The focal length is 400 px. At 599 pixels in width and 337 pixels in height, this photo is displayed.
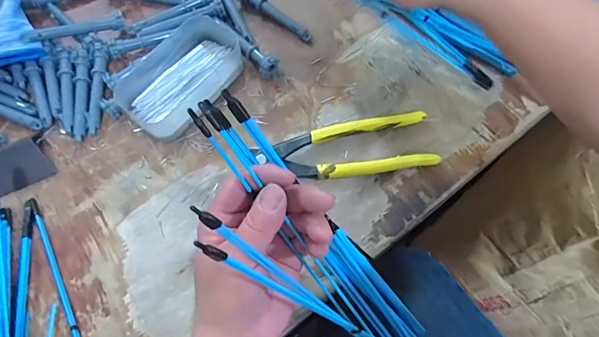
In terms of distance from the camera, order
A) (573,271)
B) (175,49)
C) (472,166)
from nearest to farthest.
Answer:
(472,166), (175,49), (573,271)

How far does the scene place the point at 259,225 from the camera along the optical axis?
9.05 inches

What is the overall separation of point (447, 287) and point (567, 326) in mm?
283

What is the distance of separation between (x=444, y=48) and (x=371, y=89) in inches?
2.98

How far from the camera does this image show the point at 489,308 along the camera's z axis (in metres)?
0.690

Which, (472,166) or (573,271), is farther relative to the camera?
(573,271)

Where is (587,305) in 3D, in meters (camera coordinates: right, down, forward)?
(0.376, 0.180, 0.522)

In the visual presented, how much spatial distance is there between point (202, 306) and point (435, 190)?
21.0cm

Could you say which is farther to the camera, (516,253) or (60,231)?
(516,253)

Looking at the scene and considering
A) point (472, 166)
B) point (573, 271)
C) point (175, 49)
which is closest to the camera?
point (472, 166)

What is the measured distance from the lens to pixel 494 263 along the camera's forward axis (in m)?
0.607

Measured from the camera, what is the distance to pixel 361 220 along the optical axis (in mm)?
331

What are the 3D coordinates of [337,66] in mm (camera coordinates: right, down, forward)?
(38, -102, 394)

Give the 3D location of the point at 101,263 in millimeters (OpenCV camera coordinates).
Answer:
(-163, 78, 325)

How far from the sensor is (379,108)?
1.234ft

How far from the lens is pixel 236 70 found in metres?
0.387

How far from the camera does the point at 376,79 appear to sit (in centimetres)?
38.6

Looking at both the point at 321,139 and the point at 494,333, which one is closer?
the point at 321,139

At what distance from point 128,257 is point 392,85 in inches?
11.16

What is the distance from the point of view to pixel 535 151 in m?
0.486

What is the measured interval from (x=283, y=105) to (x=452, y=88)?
0.532 feet

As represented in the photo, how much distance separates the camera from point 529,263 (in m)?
0.509

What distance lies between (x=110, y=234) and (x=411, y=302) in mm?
302
